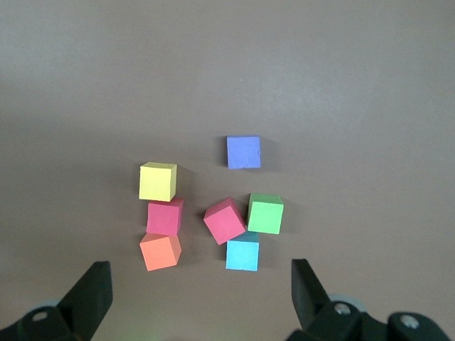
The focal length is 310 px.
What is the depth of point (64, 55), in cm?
60.9
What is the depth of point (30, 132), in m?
0.631
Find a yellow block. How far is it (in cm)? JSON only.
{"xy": [158, 176], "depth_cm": 57.1}
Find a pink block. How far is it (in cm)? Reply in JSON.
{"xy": [223, 218], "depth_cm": 57.8}
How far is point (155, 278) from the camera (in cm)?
66.1
